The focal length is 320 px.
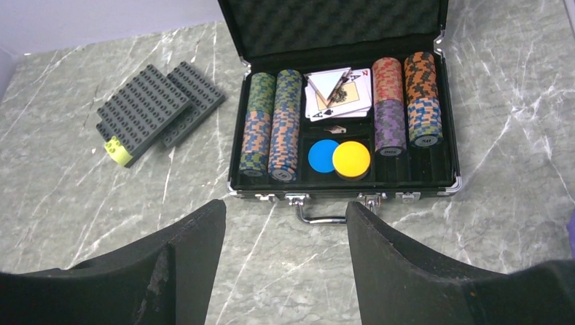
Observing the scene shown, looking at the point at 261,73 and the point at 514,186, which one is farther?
the point at 261,73

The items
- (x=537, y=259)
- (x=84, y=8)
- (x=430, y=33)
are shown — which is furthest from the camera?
(x=84, y=8)

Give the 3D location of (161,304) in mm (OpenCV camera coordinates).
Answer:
(-33, 37, 82)

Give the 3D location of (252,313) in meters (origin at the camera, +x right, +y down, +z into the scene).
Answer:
(-0.045, 0.196, 0.408)

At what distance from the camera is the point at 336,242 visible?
410 millimetres

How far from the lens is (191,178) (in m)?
0.514

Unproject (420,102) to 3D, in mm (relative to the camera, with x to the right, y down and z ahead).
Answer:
(169, -76, 397)

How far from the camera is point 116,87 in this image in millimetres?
648

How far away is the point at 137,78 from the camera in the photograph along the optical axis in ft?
1.845

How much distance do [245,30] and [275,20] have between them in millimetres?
50

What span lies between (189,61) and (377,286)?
611 millimetres

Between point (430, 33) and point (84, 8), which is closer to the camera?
point (430, 33)

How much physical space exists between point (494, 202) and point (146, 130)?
0.505 metres

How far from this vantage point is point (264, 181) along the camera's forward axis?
0.447 m

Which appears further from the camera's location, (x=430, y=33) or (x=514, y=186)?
(x=430, y=33)

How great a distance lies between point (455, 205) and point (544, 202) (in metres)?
0.096

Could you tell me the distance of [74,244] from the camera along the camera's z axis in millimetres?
533

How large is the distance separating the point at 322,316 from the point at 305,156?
212 mm

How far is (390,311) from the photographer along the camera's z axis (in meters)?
0.077

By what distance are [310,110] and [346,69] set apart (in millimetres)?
81

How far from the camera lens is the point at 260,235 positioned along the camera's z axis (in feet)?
1.457

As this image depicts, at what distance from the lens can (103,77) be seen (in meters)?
0.672

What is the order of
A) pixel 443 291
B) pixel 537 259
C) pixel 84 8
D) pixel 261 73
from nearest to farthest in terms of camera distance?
pixel 443 291, pixel 537 259, pixel 261 73, pixel 84 8
